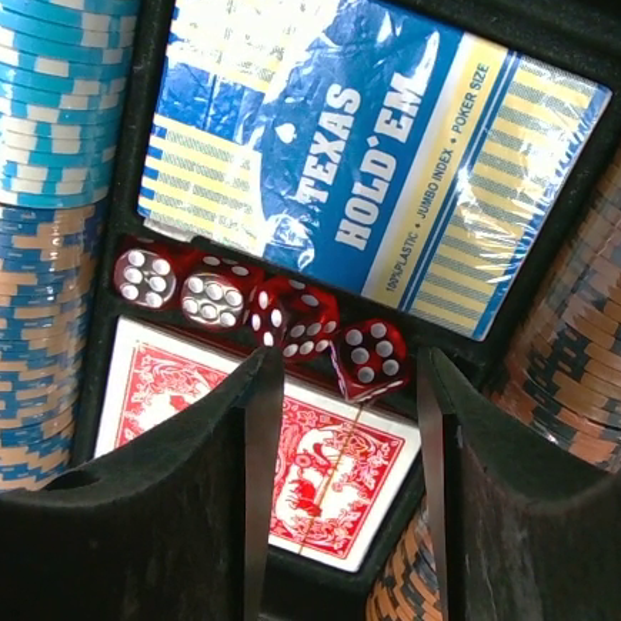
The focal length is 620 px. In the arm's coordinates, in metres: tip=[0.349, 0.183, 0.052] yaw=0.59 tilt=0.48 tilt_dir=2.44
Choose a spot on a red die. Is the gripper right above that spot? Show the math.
Red die: pixel (369, 356)
Where the gripper would land: (359, 340)
Offset right in the image ~ 0.003 m
Offset up in the image ~ -0.004 m
Image right, in the arm's axes = (cos(yaw), sin(yaw)) = (cos(0.59), sin(0.59)) = (0.831, 0.556)
Image up, in the arm's axes = (-sin(yaw), cos(yaw)) = (-0.556, 0.831)
Move = offset right * image right + offset up * image up = 0.003 * (0.831, 0.556) + (-0.004) * (-0.556, 0.831) = (0.005, -0.002) m
New position = tip + move = (0.349, 0.183) + (0.005, -0.002) = (0.354, 0.181) m
Length of the move = sqrt(0.005**2 + (-0.002)**2) = 0.005 m
Lined up (within 0.02 m)? 0.005 < 0.02, so yes
